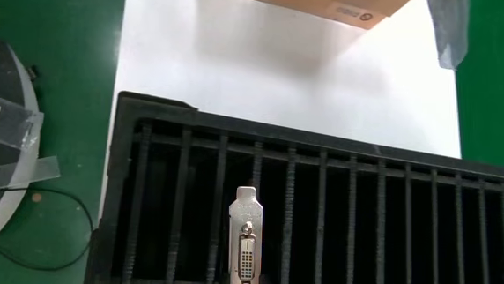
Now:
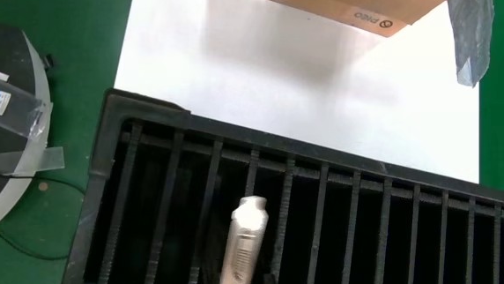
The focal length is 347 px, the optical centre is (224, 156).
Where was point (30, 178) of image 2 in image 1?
[24, 190]
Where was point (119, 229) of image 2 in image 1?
[138, 224]
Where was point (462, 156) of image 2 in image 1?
[446, 134]
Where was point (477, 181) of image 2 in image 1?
[459, 156]
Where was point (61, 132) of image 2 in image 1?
[50, 142]
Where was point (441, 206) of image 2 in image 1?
[431, 183]
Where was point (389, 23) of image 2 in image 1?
[369, 16]
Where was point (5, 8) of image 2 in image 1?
out of view
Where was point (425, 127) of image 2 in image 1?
[408, 112]
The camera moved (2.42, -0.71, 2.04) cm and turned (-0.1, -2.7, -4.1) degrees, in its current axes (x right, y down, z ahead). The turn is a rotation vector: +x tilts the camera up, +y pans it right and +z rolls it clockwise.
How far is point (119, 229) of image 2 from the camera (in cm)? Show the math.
Same point in image 1: (138, 224)
Lens distortion: small
Without the rotation = (138, 224) rotated by (0.1, 2.7, 4.1) degrees = (151, 217)
Disparity in x = 151 - 119 = 32 px
Pixels from centre = 151 - 224 = -73 px
Depth = (focal length · move right - pixels from centre · move ahead) / disparity = (347 · 2.42 - (-73) · 2.04) / 32 = (839.74 - (-148.92)) / 32 = 988.66 / 32 = 30.9 cm
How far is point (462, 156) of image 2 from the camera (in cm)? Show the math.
Same point in image 1: (446, 134)
Lens distortion: small
Without the rotation = (446, 134) rotated by (0.1, 2.7, 4.1) degrees = (471, 150)
Disparity in x = 471 - 462 = 9 px, too small to triangulate
Depth by eye ≈ 56.8 cm
